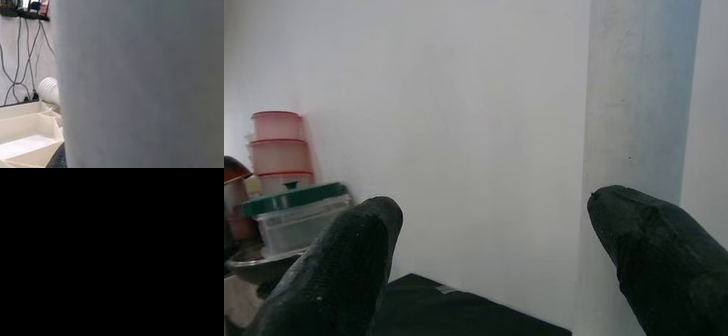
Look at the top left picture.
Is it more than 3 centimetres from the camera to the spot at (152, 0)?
Yes
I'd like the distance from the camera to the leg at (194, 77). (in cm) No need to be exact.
Around 5 centimetres
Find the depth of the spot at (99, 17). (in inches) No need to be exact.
Around 2 inches
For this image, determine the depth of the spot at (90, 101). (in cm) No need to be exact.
Around 6 centimetres
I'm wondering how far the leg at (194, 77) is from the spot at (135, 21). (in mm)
Around 14 millimetres
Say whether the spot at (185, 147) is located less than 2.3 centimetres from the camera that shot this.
No
